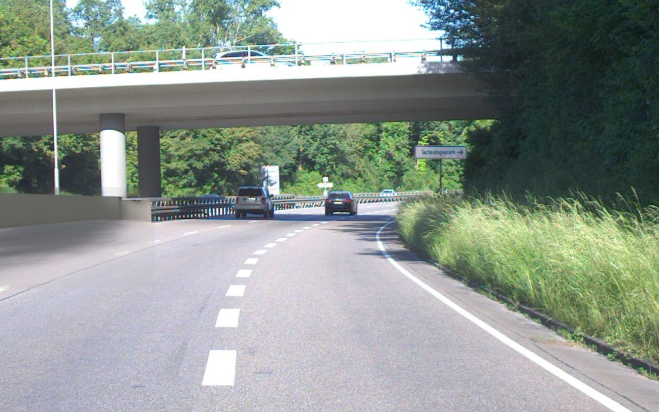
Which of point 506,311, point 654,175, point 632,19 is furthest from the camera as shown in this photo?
point 632,19

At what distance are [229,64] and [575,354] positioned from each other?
60.6 m

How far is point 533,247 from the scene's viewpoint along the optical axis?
25055 mm

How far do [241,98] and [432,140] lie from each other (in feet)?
47.9

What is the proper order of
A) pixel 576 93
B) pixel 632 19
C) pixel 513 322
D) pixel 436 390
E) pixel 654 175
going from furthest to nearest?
pixel 576 93 → pixel 632 19 → pixel 654 175 → pixel 513 322 → pixel 436 390

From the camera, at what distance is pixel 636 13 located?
34.5 meters

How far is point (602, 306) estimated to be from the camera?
1854 cm

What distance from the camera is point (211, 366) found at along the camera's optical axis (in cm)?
1495

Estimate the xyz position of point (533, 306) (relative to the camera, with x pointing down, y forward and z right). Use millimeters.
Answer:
(1336, 23331, 2719)

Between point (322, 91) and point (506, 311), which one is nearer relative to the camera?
point (506, 311)

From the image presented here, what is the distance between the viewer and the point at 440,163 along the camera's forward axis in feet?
220

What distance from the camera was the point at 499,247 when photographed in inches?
1070

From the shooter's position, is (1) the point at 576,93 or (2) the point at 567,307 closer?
(2) the point at 567,307

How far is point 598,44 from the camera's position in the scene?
130ft

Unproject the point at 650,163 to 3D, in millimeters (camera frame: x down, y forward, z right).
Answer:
(-761, 31473, 5764)

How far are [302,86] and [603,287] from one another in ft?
198

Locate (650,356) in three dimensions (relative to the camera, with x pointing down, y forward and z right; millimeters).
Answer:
(1336, 15645, 2867)

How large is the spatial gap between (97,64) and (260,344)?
2501 inches

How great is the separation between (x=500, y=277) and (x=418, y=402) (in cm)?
1494

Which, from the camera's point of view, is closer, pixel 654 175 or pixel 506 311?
pixel 506 311

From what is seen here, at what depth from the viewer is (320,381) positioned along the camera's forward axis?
1393cm

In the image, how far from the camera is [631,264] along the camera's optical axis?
17296 millimetres

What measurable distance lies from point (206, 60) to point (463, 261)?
4675 cm
